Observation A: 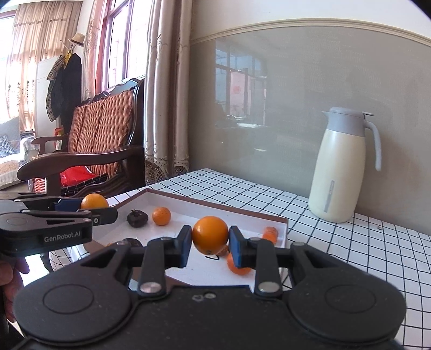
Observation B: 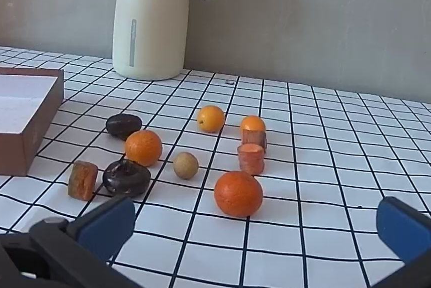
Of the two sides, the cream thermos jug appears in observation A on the right.
